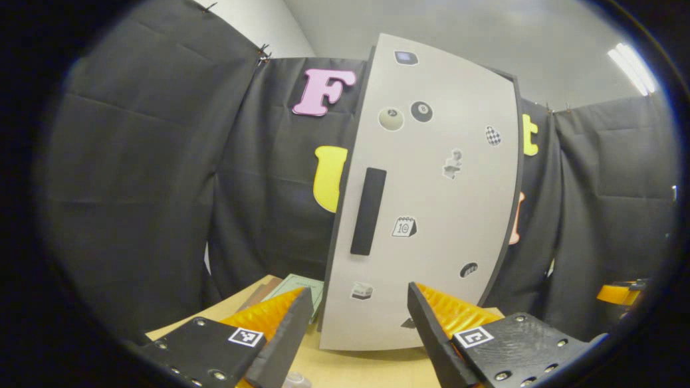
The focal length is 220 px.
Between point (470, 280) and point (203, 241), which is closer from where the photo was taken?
point (470, 280)

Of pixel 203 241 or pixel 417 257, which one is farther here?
pixel 203 241

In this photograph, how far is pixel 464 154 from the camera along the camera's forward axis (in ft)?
1.320

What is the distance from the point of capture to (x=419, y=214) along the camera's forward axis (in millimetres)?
416

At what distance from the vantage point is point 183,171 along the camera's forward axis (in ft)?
2.415

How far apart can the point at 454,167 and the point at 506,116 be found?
0.230 metres

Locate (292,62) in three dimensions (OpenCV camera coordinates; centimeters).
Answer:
(-33.3, -87.4, 100.8)

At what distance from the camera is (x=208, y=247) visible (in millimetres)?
964

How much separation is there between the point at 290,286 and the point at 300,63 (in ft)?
4.218

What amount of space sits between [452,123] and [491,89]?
191 mm

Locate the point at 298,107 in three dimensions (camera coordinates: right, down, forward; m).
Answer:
(-0.248, -0.499, 0.986)

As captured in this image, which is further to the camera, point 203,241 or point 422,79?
point 203,241

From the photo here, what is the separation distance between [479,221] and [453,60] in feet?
1.562

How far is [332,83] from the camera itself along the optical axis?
0.986 metres

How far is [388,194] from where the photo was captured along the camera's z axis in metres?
0.424

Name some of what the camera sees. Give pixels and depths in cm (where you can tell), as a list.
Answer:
- wooden table (369, 387)
- calendar sticker (404, 226): 42.1 cm
- cabinet door (428, 200): 41.3 cm

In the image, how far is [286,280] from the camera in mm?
764

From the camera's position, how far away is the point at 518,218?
0.756 metres
